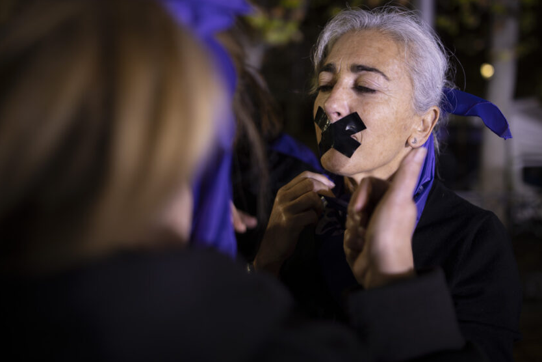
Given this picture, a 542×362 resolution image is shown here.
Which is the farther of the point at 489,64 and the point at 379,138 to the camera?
the point at 489,64

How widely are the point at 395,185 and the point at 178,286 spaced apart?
674mm

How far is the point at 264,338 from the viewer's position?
82 cm

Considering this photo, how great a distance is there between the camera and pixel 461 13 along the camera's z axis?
32.1 ft

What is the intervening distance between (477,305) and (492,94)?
26.6ft

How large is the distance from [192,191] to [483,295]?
1015 millimetres

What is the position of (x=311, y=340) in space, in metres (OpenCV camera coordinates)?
(0.07, 0.28, 0.86)

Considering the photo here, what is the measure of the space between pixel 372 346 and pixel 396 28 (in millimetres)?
1323

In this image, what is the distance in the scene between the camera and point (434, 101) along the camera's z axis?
1990 millimetres

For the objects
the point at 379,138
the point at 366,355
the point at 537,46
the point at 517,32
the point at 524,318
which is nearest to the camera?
the point at 366,355

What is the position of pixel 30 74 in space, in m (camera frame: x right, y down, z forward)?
(-0.38, -0.17, 0.77)

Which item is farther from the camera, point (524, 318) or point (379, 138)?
point (524, 318)

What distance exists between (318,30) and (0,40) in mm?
2033

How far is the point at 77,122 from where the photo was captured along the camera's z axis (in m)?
0.76

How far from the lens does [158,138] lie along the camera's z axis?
2.58 feet

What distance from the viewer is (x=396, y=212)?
1210 millimetres

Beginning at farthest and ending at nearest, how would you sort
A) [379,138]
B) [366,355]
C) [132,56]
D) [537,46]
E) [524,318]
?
[537,46], [524,318], [379,138], [366,355], [132,56]

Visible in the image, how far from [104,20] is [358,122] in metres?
1.19

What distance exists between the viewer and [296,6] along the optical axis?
858 cm

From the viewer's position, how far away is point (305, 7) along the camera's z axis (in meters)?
9.19

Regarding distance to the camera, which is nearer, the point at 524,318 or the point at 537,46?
the point at 524,318

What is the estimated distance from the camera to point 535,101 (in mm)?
10648

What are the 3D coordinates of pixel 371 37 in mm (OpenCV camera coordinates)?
(399, -570, 1908)
